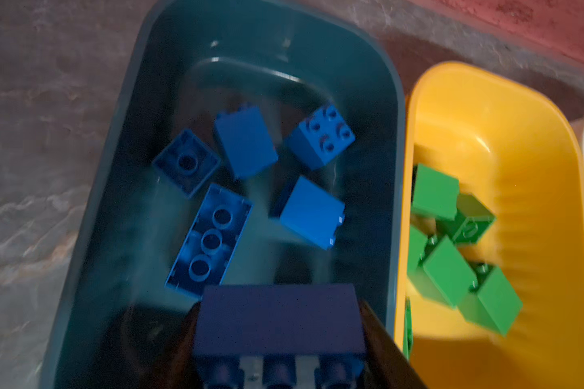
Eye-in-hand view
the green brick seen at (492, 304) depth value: 8 inches
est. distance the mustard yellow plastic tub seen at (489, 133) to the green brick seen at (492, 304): 6 inches
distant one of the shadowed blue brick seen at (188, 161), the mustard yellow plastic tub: the mustard yellow plastic tub
